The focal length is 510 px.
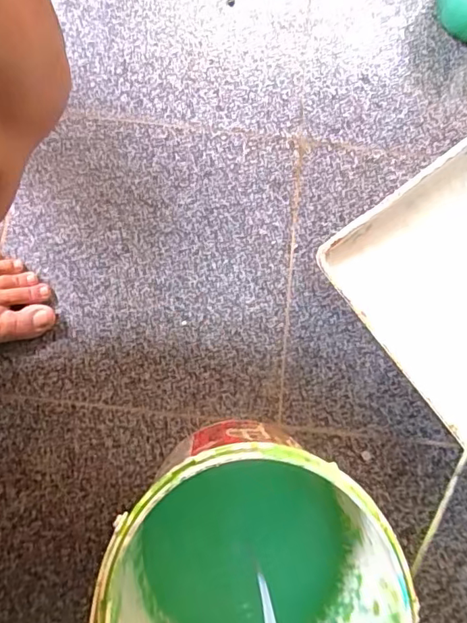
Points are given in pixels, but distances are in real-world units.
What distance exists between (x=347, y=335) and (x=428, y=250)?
4.69 inches

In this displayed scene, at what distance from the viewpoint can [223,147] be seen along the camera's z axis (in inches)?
21.71

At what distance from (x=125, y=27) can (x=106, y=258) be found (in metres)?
0.279

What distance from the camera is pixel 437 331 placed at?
1.649 ft

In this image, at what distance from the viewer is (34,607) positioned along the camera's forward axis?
50.6 centimetres

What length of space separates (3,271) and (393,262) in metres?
0.391

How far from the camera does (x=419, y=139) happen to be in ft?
1.851

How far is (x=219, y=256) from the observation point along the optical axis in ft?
1.774

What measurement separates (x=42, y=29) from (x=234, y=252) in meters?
0.343

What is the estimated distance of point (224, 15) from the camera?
1.853ft

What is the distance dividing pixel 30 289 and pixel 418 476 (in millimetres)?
419

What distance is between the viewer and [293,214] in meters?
0.549

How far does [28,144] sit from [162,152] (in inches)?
12.16

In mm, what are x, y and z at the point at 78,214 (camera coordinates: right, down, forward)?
(-167, -106, 538)

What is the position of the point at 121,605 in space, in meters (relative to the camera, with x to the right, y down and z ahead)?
(-0.075, 0.189, 0.377)

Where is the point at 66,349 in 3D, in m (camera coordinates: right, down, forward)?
(-0.168, 0.034, 0.525)

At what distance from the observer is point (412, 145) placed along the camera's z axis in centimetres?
56.2

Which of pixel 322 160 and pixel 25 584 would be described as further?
pixel 322 160

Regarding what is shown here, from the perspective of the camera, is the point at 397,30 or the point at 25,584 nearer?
the point at 25,584

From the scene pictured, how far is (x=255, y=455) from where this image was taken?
34.4cm
